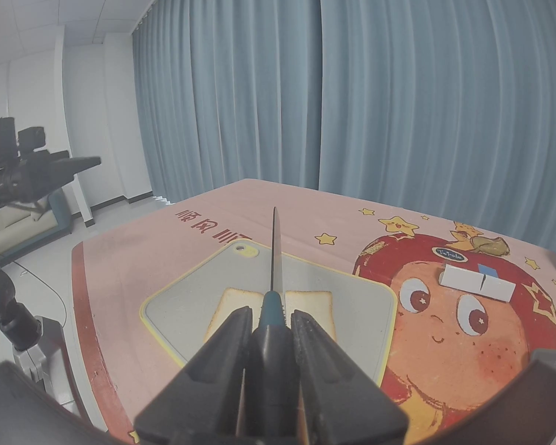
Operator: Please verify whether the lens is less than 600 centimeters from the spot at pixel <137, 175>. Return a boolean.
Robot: true
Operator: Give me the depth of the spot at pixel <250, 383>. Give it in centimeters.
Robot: 6.3 centimeters.
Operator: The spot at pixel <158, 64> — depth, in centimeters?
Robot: It's 154.3 centimeters away.
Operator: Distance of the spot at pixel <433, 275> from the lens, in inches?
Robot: Depth: 8.9 inches.
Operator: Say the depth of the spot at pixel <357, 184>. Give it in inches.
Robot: 36.4 inches from the camera.
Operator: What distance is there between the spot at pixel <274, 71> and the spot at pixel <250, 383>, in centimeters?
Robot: They're about 128.0 centimeters apart.
